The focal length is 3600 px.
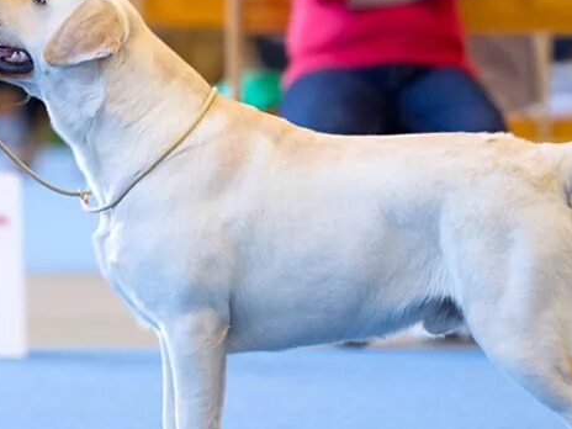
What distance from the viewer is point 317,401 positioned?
9515mm

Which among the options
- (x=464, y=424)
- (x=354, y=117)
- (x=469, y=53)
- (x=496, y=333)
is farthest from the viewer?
(x=469, y=53)

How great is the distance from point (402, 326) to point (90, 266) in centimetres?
930

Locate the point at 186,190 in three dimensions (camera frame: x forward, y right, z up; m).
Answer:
(6.79, -0.19, 0.05)

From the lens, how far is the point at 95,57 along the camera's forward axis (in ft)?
22.4

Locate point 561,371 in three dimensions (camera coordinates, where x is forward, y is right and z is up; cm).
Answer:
(650, 50, -28)

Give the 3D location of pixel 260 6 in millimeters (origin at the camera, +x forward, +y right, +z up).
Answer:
(12597, -88, 726)

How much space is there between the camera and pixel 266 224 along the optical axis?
6.76 m

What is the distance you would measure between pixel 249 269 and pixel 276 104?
8.90 meters

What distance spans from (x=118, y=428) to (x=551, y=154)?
2292mm

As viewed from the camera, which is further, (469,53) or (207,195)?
(469,53)

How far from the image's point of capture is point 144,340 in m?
11.9

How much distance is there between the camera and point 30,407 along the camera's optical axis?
30.5 ft

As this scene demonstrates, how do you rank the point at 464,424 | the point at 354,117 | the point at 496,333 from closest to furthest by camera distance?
the point at 496,333 < the point at 464,424 < the point at 354,117

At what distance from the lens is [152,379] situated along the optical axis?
33.8ft

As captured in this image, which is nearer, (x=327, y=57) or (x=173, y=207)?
(x=173, y=207)

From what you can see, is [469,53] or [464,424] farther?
[469,53]

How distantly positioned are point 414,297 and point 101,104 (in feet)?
2.39

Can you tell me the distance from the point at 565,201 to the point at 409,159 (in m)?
0.33

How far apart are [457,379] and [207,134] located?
137 inches

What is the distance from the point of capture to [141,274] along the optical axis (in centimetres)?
671

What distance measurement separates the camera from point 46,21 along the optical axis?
686 cm

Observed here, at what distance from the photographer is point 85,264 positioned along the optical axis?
16.3 meters
